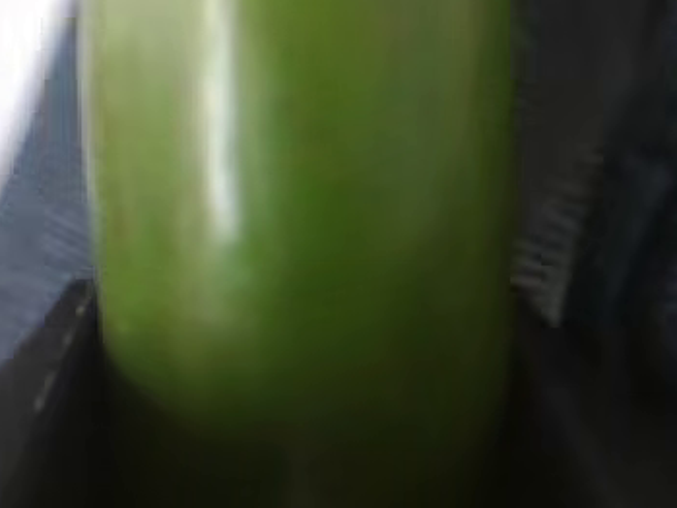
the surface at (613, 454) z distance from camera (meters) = 0.082
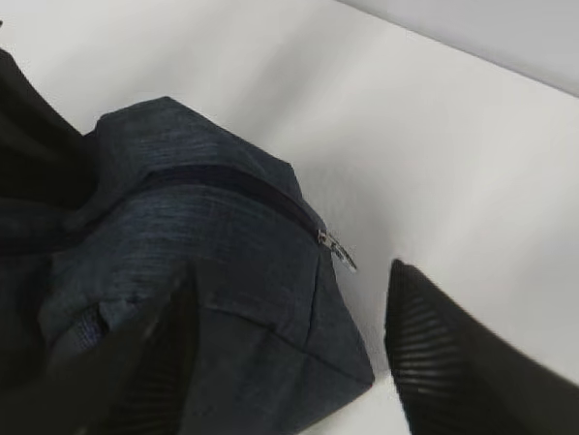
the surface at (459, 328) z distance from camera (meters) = 0.087
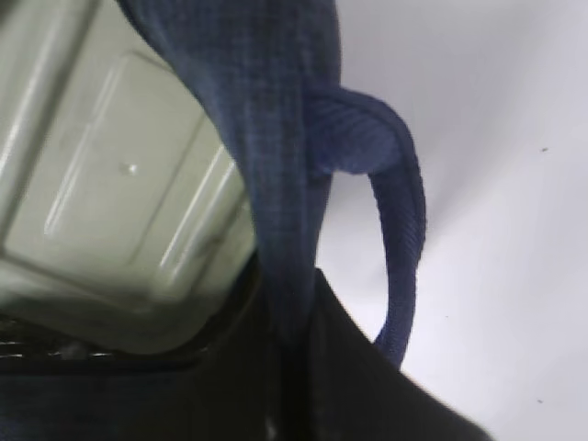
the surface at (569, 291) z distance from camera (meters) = 0.245
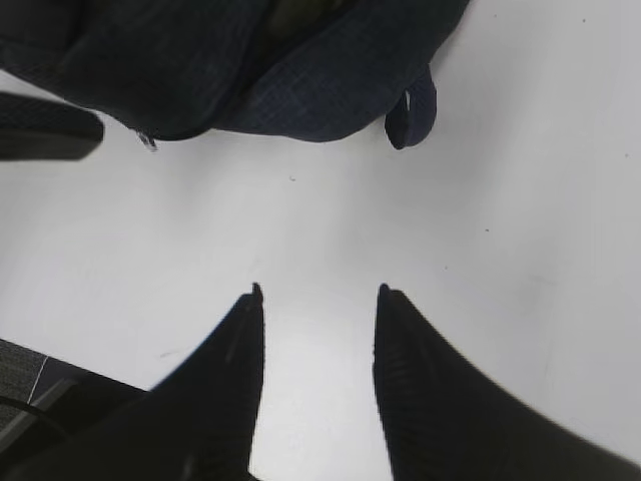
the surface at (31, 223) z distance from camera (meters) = 0.301
